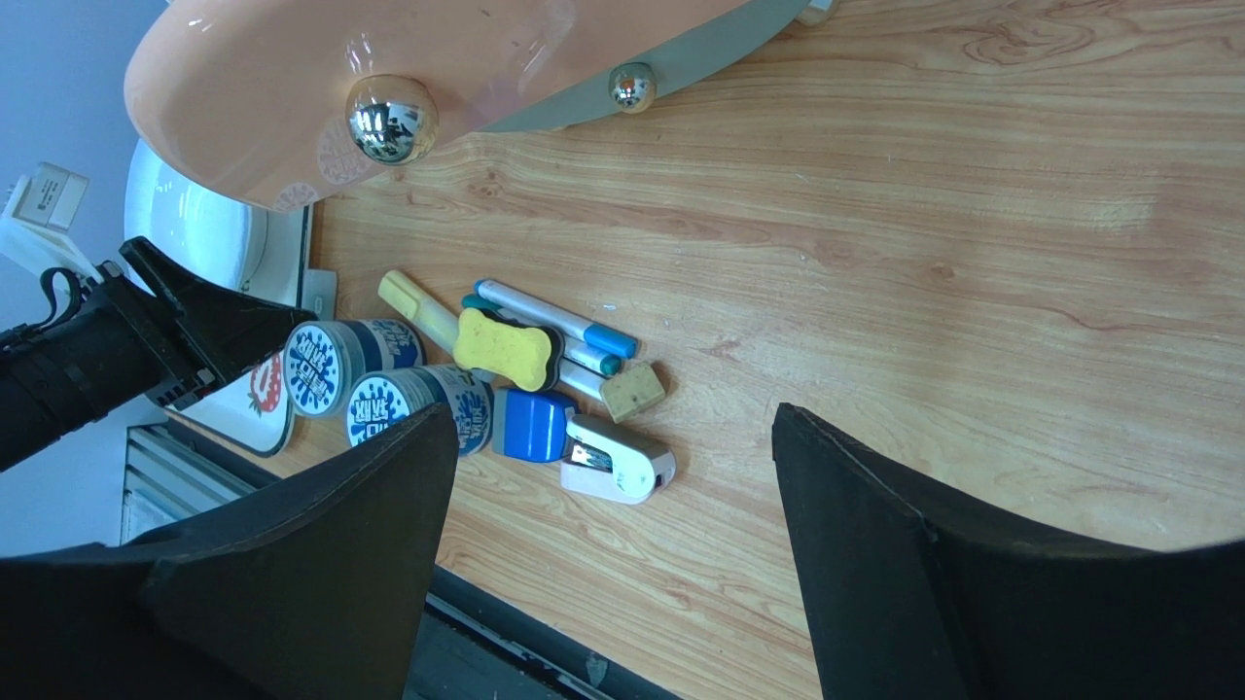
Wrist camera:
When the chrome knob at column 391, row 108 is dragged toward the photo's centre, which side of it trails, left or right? left
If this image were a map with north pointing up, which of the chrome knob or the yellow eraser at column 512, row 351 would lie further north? the chrome knob
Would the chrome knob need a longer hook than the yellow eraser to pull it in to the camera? no
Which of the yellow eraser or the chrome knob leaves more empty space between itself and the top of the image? the yellow eraser
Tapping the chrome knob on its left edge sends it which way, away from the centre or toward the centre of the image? toward the centre
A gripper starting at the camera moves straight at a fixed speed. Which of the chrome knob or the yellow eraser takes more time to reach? the yellow eraser
